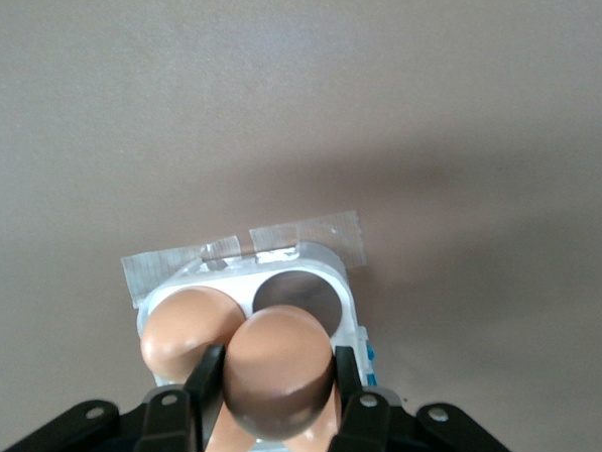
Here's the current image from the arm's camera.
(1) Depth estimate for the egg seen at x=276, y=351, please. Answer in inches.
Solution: About 5.3 in
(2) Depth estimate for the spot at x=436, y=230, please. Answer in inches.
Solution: About 7.8 in
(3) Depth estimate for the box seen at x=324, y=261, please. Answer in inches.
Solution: About 7.2 in
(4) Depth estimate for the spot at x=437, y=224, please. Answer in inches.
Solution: About 7.8 in
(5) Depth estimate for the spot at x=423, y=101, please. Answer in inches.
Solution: About 7.2 in
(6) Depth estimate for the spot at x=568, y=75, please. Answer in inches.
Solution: About 6.9 in
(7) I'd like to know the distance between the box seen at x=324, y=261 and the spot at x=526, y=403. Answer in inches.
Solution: About 5.9 in
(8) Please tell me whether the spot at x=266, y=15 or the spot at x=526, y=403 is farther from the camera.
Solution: The spot at x=526, y=403
